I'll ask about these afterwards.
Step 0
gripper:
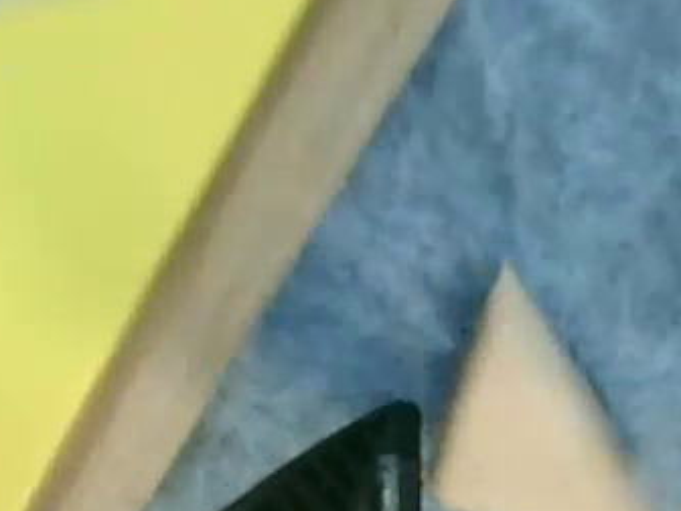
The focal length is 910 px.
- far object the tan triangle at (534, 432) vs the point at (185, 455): point at (185, 455)
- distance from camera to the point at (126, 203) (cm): 10
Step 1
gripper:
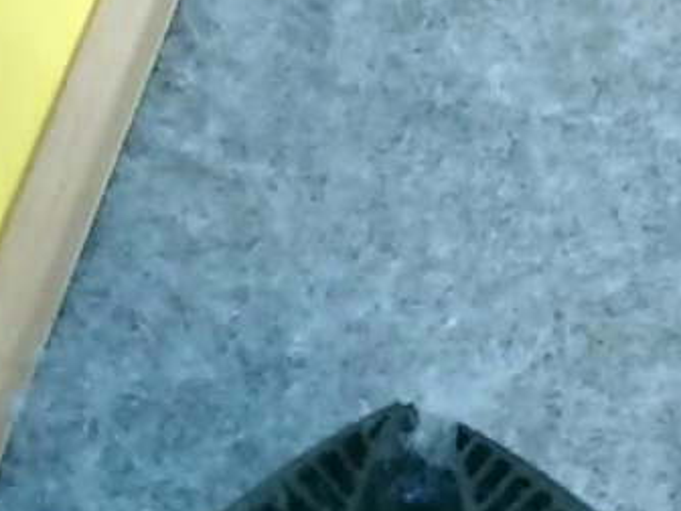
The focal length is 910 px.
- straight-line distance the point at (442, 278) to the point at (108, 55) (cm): 7
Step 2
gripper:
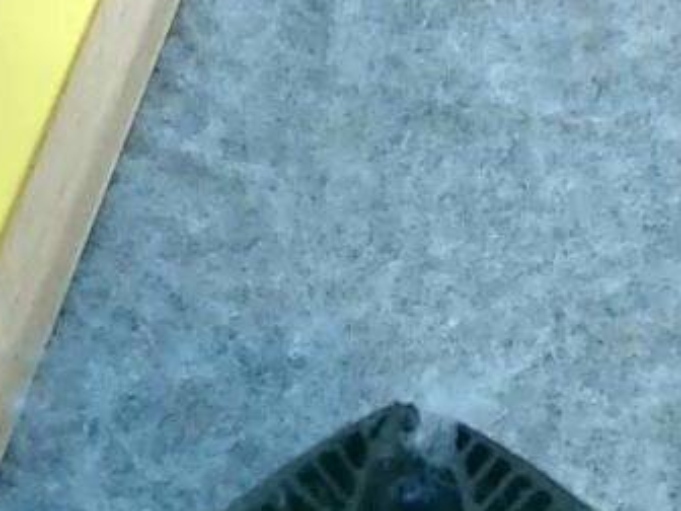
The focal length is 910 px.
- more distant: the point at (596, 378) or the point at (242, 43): point at (242, 43)
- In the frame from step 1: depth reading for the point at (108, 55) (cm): 17
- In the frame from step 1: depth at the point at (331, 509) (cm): 11
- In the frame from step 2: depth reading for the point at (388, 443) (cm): 12
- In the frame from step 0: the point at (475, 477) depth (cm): 11
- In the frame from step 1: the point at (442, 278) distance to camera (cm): 16
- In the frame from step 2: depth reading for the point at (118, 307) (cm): 16
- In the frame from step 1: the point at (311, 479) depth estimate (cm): 12
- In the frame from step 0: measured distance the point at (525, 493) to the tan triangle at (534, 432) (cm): 1
